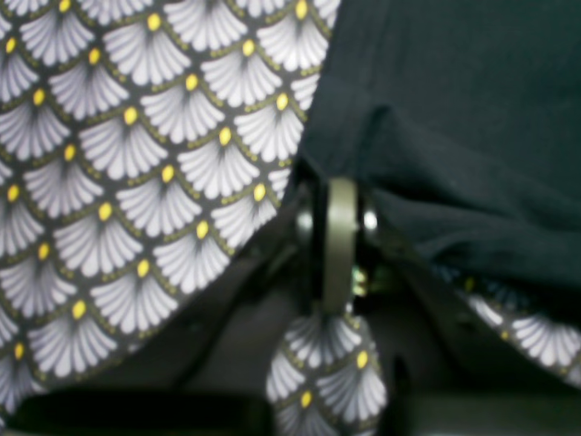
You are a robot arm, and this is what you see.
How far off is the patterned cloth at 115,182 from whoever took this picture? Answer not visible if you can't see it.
144 mm
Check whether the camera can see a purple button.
no
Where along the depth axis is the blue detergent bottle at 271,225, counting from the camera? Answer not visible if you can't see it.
not visible
